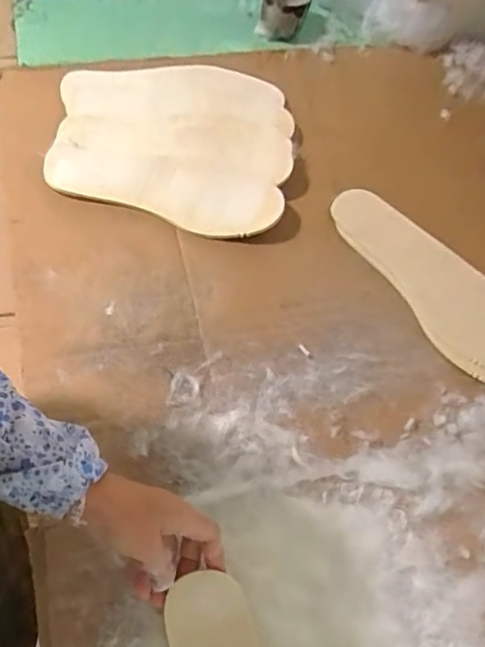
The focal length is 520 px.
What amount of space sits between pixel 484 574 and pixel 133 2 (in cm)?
84.6

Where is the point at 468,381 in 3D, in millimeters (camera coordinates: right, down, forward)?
(231, 67, 581)

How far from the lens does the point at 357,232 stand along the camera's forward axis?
2.141 feet

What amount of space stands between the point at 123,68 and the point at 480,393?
0.576m

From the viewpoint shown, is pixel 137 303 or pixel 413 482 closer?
pixel 413 482

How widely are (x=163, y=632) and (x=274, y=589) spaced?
0.096m

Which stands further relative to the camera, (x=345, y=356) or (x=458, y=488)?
(x=345, y=356)

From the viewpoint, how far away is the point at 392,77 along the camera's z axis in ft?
2.684

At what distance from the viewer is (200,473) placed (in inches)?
18.85

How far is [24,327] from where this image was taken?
0.531 metres

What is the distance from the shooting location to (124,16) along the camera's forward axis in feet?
2.746

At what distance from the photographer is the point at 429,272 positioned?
63.7cm

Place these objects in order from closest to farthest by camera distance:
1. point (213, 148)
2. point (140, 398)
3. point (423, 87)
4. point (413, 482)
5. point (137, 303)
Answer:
point (413, 482), point (140, 398), point (137, 303), point (213, 148), point (423, 87)

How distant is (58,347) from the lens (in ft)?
1.732

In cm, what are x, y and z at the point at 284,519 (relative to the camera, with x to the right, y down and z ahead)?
(3.5, 16.8, 43.2)

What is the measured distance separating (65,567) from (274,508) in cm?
18.3

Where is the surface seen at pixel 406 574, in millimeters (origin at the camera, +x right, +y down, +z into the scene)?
(134, 208, 420)

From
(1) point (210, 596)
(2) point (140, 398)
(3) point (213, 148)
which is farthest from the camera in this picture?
(3) point (213, 148)

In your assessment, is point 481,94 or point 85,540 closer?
point 85,540

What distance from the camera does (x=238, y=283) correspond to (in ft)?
1.984

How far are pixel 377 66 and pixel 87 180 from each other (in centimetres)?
43.7

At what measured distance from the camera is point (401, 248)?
25.41 inches

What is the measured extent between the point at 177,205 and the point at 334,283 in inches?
7.78
